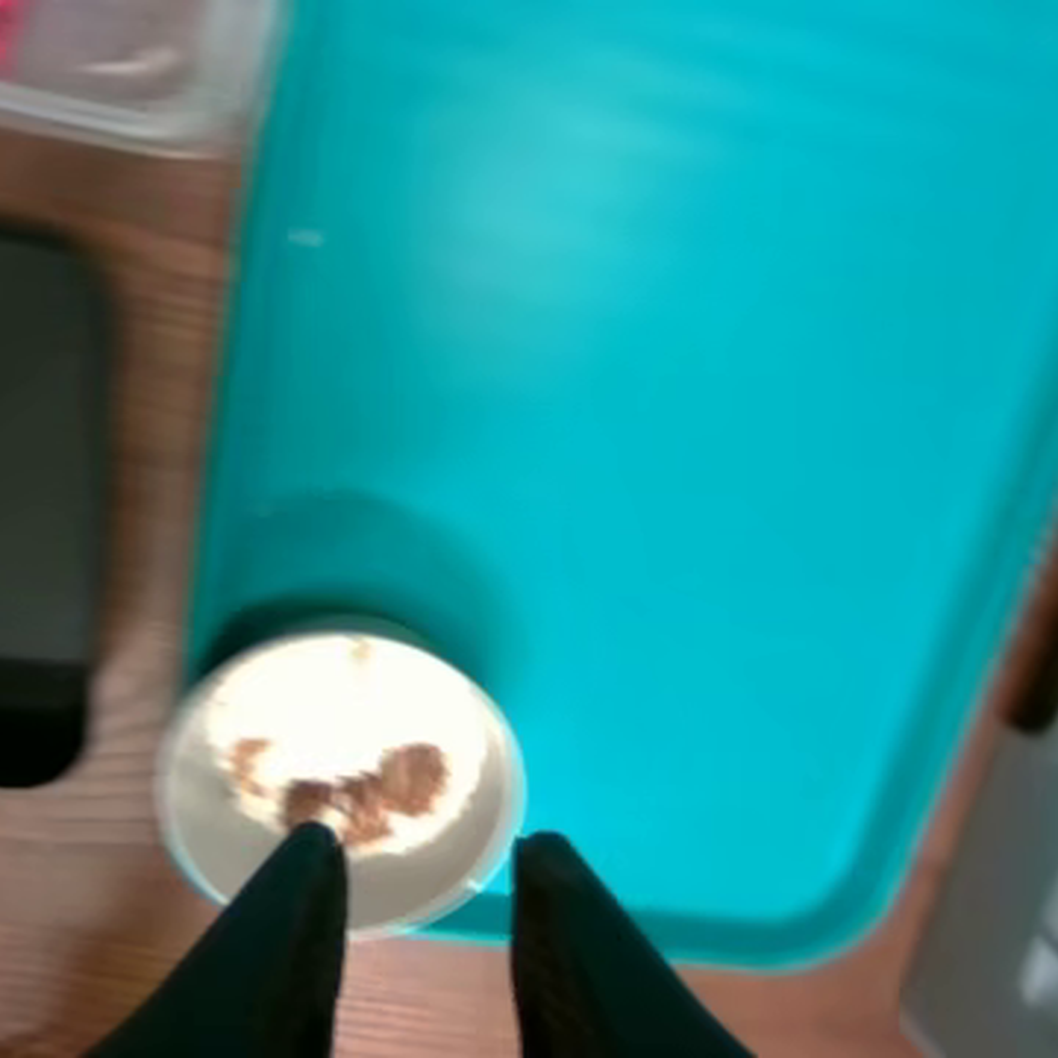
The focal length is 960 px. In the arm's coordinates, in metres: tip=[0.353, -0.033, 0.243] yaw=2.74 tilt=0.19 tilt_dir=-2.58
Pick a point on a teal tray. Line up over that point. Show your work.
Teal tray: at (706, 263)
Going straight down, the gripper lands at: (352, 416)
Error right in the image ≈ 0.121 m
Error up in the image ≈ 0.053 m
Image right, in the arm's axes = (cos(yaw), sin(yaw)) = (cos(2.74), sin(2.74)) = (-0.920, 0.391)
Image up, in the arm's axes = (-sin(yaw), cos(yaw)) = (-0.391, -0.920)
Move = error right × image right + error up × image up = 0.121 × (-0.920, 0.391) + 0.053 × (-0.391, -0.920) = (-0.132, -0.001) m
New position = tip + move = (0.353, -0.033) + (-0.132, -0.001) = (0.221, -0.034) m
Length of the move = √((-0.132)² + (-0.001)²) = 0.132 m
Lined up before the move (within 0.02 m)? 0.132 ≥ 0.02, so no
